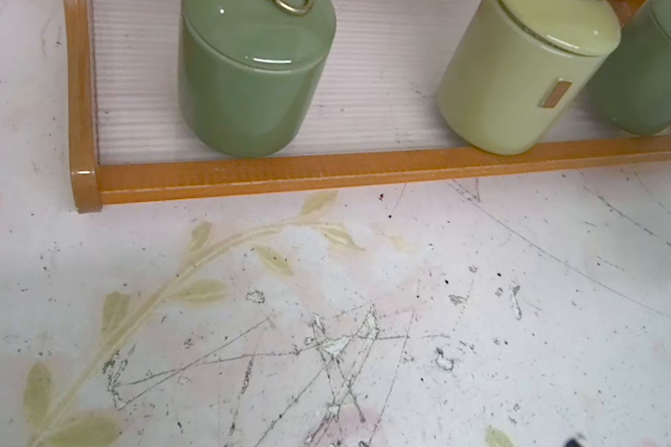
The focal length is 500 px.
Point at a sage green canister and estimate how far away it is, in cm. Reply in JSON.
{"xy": [259, 15], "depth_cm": 22.1}
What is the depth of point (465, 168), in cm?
32.1
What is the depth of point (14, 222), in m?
0.25
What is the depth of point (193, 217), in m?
0.28
